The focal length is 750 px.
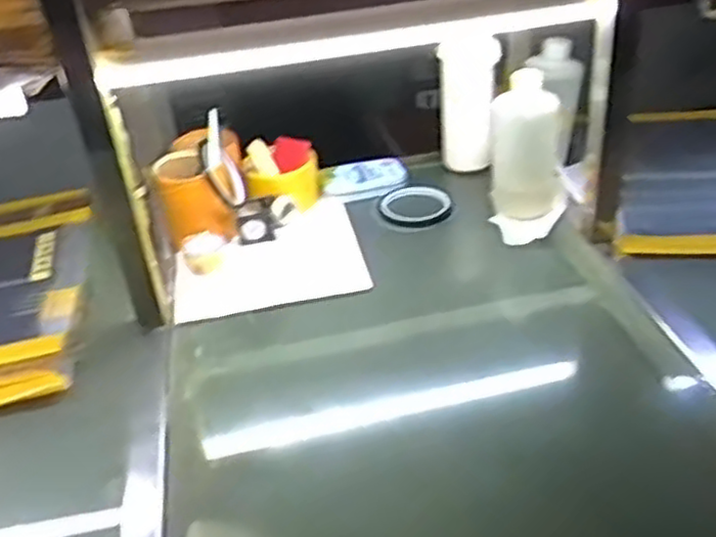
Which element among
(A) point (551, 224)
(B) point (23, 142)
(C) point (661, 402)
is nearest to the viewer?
(C) point (661, 402)

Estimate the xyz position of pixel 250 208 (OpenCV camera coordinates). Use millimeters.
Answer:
(-140, -78, 967)

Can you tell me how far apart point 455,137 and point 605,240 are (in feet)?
0.86

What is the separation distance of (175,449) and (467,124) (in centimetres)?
60.6

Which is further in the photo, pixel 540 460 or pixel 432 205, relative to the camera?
pixel 432 205

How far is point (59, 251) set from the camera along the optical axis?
0.94m

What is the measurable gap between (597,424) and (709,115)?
2.208 feet

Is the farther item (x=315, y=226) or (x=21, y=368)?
(x=315, y=226)

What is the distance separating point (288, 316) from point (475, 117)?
414mm

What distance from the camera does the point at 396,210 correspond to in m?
0.97

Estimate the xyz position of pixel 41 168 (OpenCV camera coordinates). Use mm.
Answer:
(-577, -183, 1351)

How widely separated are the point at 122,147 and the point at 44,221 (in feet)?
1.07

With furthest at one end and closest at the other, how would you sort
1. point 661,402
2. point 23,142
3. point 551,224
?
point 23,142
point 551,224
point 661,402

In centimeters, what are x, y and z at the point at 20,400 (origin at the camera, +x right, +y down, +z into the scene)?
(-32.1, 12.6, 70.9)

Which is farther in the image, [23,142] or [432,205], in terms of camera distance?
[23,142]

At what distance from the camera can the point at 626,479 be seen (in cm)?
68.2

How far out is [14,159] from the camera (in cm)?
134.6

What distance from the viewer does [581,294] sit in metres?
0.78

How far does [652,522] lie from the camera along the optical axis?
68.3 cm

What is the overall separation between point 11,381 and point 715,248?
0.76 m

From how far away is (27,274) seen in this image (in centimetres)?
90.9

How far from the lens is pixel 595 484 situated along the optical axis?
70.1cm

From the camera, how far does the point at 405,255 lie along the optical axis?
0.89 meters
